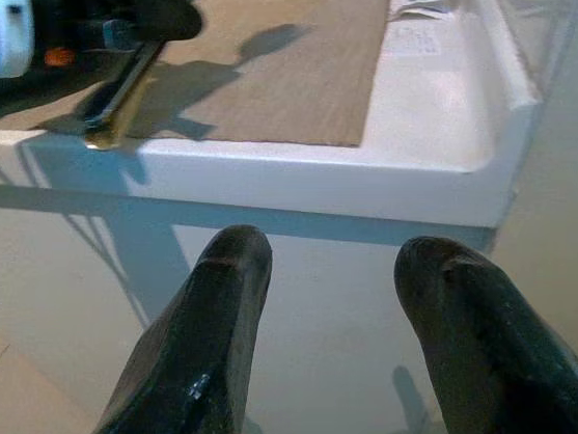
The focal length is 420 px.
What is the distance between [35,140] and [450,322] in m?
0.263

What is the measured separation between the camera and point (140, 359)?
0.063 meters

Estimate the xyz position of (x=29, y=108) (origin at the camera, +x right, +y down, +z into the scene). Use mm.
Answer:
(-175, -73, 290)

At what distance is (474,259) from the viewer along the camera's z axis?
0.079 m

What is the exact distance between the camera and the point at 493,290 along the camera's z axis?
0.070 m

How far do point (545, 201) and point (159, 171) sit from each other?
0.200 metres

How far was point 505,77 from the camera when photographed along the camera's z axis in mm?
186

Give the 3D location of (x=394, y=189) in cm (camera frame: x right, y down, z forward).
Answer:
(5.3, -1.4, 21.0)

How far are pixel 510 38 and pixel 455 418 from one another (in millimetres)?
195

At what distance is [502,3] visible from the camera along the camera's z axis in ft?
0.755

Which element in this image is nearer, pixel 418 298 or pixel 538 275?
pixel 418 298

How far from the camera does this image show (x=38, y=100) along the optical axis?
0.288 m

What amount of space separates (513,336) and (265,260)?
53 millimetres

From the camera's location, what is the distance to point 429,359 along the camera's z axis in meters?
0.088

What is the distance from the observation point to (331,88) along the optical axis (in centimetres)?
26.7

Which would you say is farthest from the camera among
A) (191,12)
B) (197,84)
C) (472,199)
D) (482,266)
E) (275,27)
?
(275,27)

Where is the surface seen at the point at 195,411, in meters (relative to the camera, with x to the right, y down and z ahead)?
(-0.012, 0.025, 0.055)

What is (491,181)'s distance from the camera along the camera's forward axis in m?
0.195

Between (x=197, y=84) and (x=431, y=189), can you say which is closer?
(x=431, y=189)

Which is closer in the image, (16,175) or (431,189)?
(431,189)

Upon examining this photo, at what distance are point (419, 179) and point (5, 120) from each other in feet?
0.866

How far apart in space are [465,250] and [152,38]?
21.3 cm

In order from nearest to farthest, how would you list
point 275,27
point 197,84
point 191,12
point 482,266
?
point 482,266
point 191,12
point 197,84
point 275,27
